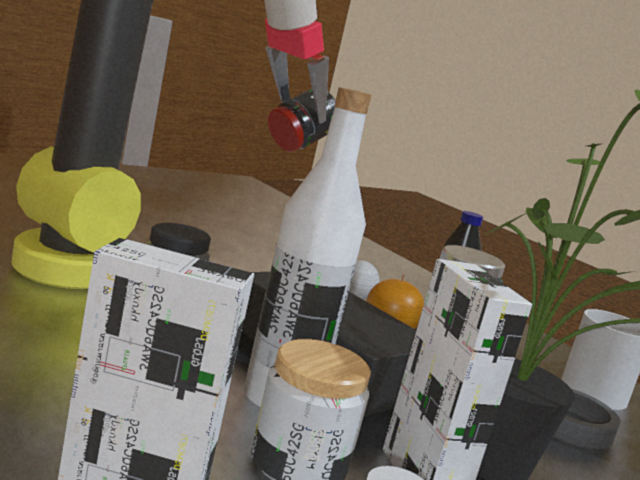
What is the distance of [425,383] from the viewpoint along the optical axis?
60.1 centimetres

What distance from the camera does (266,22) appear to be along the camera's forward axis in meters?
1.08

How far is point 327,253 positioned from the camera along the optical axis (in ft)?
2.10

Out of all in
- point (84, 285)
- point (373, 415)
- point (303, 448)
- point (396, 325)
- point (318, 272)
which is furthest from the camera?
point (84, 285)

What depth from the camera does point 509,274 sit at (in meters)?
4.68

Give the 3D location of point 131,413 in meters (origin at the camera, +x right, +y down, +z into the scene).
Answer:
(-0.123, 0.113, 0.473)

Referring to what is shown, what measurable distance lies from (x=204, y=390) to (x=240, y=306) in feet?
0.19

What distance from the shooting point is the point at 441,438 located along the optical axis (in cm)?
56.6

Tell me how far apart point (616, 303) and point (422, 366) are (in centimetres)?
437.8

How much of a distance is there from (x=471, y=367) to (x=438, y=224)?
525.0 centimetres

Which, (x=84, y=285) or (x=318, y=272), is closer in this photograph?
(x=318, y=272)

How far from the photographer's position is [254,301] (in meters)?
0.82

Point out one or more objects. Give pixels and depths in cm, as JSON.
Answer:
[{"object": "mug", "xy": [605, 359], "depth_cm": 86.2}]

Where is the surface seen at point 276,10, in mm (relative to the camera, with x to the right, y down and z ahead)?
(-61, -323, 1024)

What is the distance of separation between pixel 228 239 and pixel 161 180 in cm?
37.0

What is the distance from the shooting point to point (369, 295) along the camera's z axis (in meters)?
0.93

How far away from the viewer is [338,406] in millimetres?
548

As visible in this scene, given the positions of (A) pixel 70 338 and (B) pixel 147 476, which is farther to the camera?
(A) pixel 70 338
